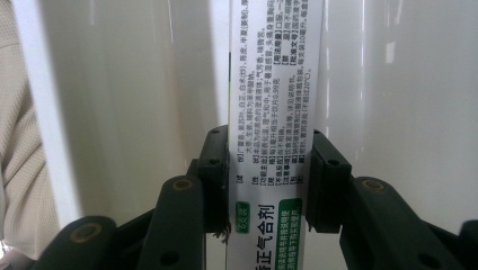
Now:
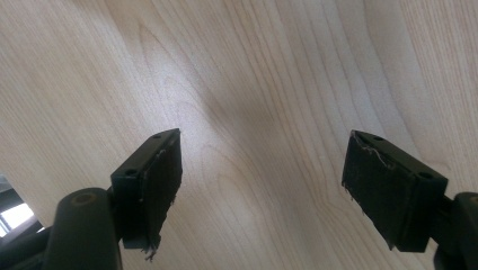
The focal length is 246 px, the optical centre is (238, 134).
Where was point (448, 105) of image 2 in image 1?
out of view
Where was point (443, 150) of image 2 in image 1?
out of view
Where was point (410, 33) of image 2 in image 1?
out of view
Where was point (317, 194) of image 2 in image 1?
out of view
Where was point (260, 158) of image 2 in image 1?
out of view
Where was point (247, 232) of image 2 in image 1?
out of view
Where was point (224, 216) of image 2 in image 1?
out of view
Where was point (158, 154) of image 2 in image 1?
on the gripper
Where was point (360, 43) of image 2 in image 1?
out of view
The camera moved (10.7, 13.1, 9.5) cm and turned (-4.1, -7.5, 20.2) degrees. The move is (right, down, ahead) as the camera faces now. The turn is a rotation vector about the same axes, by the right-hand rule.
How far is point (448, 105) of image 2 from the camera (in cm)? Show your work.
Same point in image 1: out of view, so can't triangulate
Estimated depth ≈ 14.1 cm
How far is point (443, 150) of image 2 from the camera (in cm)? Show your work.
Same point in image 1: out of view, so can't triangulate
Estimated depth ≈ 14.8 cm
